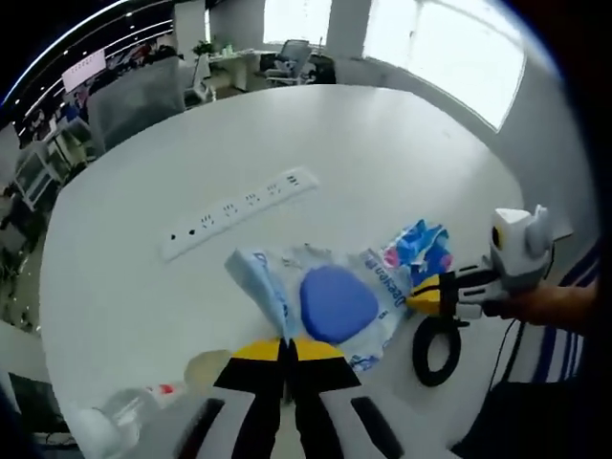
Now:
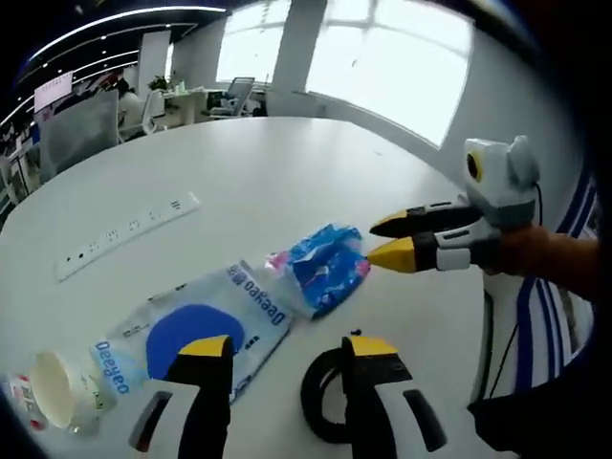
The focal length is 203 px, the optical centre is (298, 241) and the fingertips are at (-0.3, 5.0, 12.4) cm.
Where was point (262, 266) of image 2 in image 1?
[381, 258]
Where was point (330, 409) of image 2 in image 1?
[434, 358]
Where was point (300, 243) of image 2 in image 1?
[402, 238]
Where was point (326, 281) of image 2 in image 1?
[425, 274]
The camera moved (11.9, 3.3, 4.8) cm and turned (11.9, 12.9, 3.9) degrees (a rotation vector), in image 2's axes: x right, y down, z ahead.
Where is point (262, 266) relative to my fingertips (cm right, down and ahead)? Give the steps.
Same point in image 1: (381, 258)
Lens distortion: too large to triangulate
Estimated depth ≈ 26.4 cm
Right of the camera = (x - centre x) * depth / focal length = (262 - 298) * 26.4 / 203 = -4.7 cm
Down from the camera = (y - centre y) * depth / focal length = (266 - 241) * 26.4 / 203 = 3.3 cm
Offset = (right, down, depth) - fingertips = (-4.7, 3.3, 26.4) - (-0.3, 5.0, 12.4) = (-4.4, -1.7, 14.0) cm
Between the fingers? no
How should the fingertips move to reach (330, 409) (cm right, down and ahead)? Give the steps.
Same point in image 1: (434, 358)
Lens distortion: too large to triangulate
Estimated depth ≈ 15.5 cm
Right of the camera ≈ 3.3 cm
Down from the camera ≈ 17.3 cm
Offset = (right, down, depth) - fingertips = (3.3, 17.3, 15.5) - (-0.3, 5.0, 12.4) = (3.6, 12.3, 3.1) cm
Between the fingers? no
